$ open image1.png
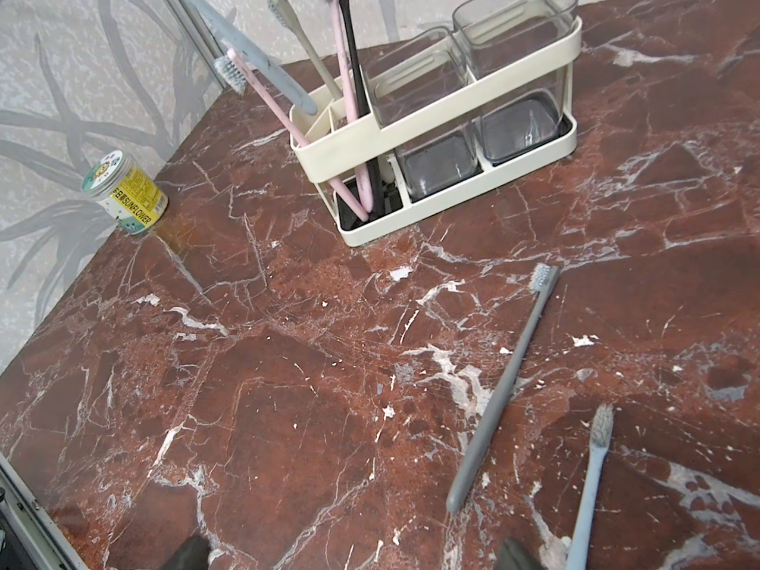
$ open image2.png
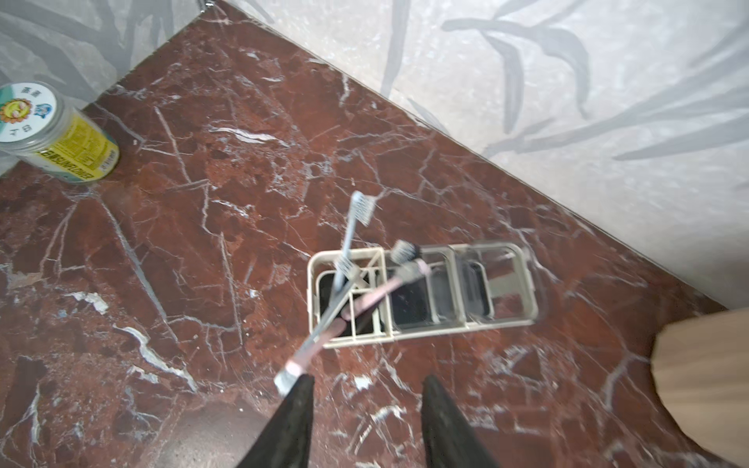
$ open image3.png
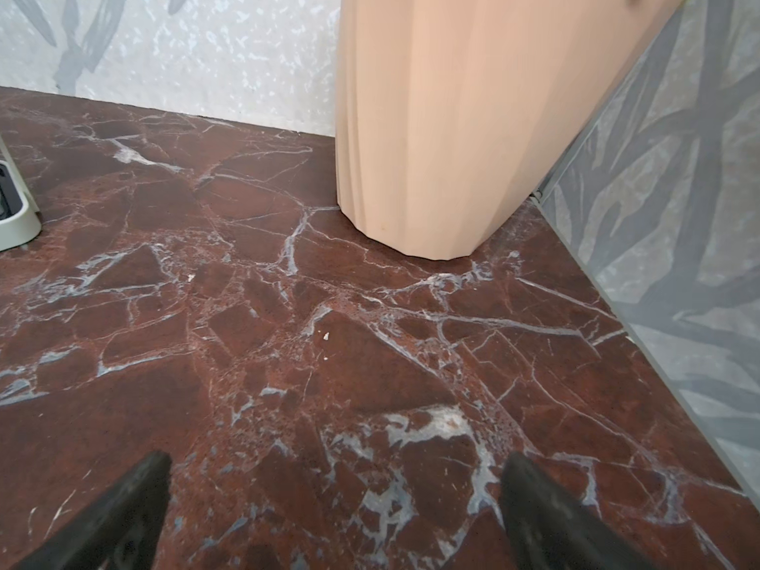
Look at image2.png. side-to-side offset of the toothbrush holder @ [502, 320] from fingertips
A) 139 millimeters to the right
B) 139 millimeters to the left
A
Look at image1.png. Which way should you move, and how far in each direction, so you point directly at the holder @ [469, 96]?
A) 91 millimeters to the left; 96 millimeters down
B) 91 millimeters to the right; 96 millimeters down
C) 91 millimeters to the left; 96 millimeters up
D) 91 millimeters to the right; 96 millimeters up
D
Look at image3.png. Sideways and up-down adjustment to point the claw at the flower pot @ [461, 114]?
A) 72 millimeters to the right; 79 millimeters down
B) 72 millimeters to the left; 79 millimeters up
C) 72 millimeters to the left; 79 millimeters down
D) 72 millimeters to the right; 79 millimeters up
D
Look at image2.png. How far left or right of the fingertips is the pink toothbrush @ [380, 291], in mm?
12 millimeters to the right
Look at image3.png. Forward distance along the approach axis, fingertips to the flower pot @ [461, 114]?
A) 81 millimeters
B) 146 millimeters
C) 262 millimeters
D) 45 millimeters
B
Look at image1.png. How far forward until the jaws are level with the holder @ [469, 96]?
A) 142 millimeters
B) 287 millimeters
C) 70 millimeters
B
